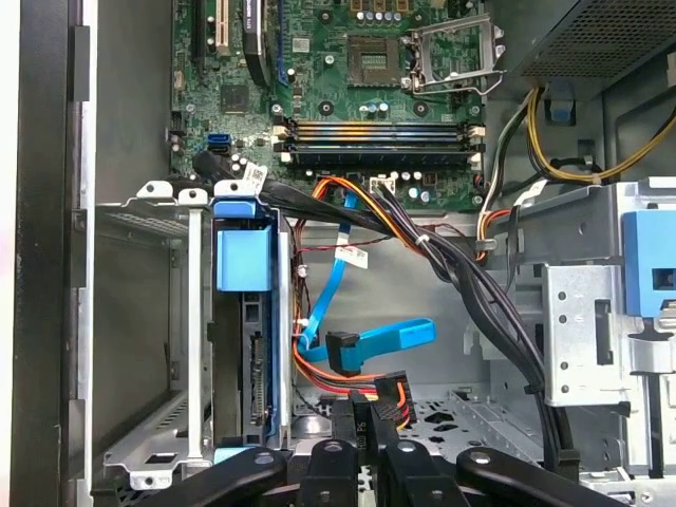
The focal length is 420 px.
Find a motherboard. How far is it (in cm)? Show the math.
Location: (294, 87)
Endpoints: (172, 105), (482, 105)
Apparent span = 482 - 172 = 310 px
True span: about 24.3 cm
Distance = focal length * true span / apparent span = 420 * 24.3 / 310 = 32.9 cm
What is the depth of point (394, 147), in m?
0.30
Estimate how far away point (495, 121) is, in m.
0.34
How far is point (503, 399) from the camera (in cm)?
30.8
